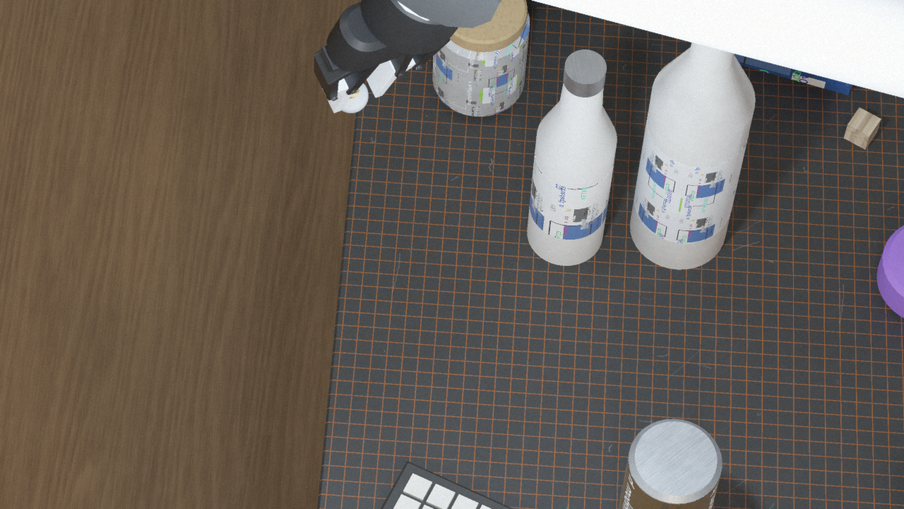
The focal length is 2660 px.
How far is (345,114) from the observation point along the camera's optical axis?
3.261m

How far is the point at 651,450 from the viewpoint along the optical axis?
1.871 meters

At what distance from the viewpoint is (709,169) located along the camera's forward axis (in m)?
1.962

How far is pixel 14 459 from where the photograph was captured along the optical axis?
3.013 m

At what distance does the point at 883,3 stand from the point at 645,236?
1.727 feet

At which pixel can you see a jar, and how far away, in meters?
(485,63), 2.083 meters

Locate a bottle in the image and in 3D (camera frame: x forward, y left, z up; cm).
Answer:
(691, 158), at (194.9, -17.5, 7.1)

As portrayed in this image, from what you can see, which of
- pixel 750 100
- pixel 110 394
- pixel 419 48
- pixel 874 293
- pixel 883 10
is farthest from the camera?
pixel 110 394

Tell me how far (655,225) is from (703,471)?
253mm

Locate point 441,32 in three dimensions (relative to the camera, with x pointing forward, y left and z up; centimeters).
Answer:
(173.3, 0.7, 14.4)

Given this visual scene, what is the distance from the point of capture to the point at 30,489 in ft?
9.827

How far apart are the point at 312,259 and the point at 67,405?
0.339 metres

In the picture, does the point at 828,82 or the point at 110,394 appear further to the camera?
the point at 110,394

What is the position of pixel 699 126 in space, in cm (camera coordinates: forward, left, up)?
(192.0, -17.8, 9.2)

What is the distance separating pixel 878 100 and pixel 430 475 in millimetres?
505

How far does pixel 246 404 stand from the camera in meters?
3.057

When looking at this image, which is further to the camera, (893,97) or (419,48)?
(893,97)

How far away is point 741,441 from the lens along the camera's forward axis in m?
2.013

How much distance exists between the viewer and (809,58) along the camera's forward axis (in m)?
1.589
